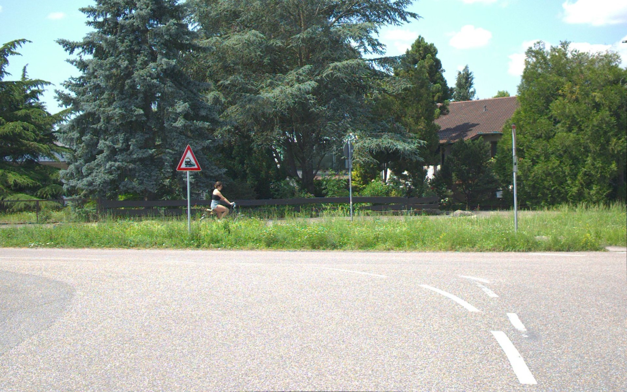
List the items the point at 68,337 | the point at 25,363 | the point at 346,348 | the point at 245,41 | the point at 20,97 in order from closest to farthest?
the point at 25,363 → the point at 346,348 → the point at 68,337 → the point at 245,41 → the point at 20,97

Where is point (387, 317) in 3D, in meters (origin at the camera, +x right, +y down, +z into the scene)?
(0.81, 1.32, 11.81)

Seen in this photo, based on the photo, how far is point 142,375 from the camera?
8.60m

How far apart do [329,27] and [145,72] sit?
11083 millimetres

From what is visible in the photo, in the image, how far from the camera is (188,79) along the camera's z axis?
51077 mm

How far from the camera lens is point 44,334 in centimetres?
1071

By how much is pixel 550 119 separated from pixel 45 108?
1239 inches

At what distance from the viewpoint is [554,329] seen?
11.1 metres

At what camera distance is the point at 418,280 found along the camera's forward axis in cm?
1614

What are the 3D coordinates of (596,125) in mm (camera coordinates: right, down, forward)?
(14481, -3341, 56941)

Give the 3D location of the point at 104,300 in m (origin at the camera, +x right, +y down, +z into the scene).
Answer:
(-2.49, 1.30, 13.52)

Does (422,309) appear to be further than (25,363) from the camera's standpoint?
Yes

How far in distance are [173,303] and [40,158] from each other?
214 feet

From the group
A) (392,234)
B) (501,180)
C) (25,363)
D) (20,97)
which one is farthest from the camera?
(20,97)

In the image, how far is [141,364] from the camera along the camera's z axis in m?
8.97

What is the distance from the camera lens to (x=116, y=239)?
102 feet

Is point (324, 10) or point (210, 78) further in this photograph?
point (324, 10)

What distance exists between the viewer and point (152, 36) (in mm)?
50489

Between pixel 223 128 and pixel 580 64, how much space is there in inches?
750

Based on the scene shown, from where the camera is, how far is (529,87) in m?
61.1

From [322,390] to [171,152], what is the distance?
4424 centimetres

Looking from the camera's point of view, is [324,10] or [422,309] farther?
[324,10]

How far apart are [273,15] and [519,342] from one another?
47549 mm
